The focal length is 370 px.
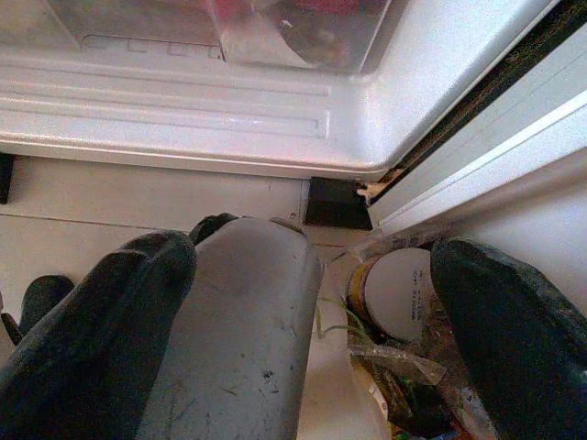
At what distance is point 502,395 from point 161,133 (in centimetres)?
44.1

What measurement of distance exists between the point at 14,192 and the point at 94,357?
61.6 cm

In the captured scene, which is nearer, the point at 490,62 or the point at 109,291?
the point at 109,291

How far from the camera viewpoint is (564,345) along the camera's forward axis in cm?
6.1

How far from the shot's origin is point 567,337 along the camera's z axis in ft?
0.20

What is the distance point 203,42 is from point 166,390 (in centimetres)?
40.4

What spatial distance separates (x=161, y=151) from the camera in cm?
45.1

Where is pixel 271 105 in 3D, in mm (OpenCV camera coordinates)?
(-27, -128, 433)

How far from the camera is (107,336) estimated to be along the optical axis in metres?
0.06

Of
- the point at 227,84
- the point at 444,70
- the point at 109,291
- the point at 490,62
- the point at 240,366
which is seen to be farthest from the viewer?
the point at 227,84

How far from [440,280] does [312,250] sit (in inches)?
3.45

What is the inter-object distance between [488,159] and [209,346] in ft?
0.54

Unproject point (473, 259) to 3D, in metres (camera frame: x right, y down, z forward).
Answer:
(0.041, 0.010, 0.084)

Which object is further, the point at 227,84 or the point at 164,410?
the point at 227,84

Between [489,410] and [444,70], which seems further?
[444,70]

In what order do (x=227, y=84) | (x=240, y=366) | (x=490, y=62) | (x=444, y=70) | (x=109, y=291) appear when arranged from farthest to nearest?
1. (x=227, y=84)
2. (x=444, y=70)
3. (x=490, y=62)
4. (x=240, y=366)
5. (x=109, y=291)

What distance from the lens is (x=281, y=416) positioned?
0.307 ft

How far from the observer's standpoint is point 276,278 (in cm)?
14.1

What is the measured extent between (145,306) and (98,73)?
0.42 metres

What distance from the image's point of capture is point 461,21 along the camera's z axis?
237 millimetres

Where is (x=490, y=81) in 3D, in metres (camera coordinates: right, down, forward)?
(0.116, -0.079, 0.218)

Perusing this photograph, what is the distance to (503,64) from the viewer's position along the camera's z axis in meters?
0.20

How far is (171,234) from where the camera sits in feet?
0.29
